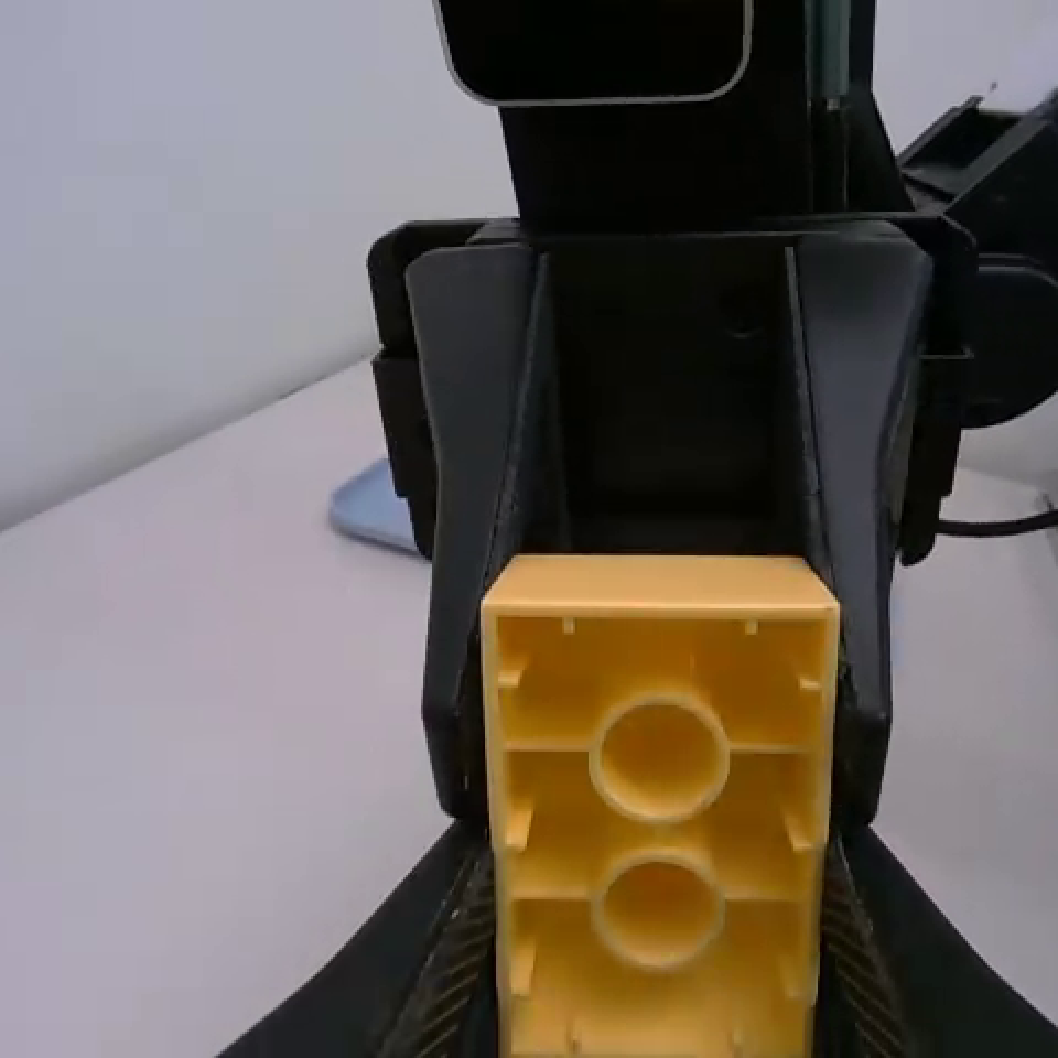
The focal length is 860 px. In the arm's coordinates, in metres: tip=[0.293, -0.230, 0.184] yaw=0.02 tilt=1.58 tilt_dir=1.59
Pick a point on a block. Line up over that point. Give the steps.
Block: at (662, 821)
Spot straight below the gripper: (649, 849)
Gap right in the picture ≈ 0.000 m
Gap up in the picture ≈ -0.011 m (as if seen from straight overhead; perspective puts the point's pixel above the landing spot)
Picture right, in the arm's axes = (cos(yaw), sin(yaw)) = (cos(0.02), sin(0.02)) = (1.000, 0.020)
Picture up, in the arm's axes = (-sin(yaw), cos(yaw)) = (-0.020, 1.000)
Move = gap right × picture right + gap up × picture up = 0.000 × (1.000, 0.020) + (-0.011) × (-0.020, 1.000) = (0.000, -0.011) m
New position = tip + move = (0.293, -0.230) + (0.000, -0.011) = (0.293, -0.241) m
Distance to move = √(0.000² + (-0.011)²) = 0.011 m
Already lined up (within 0.02 m)? 0.011 < 0.02, so yes
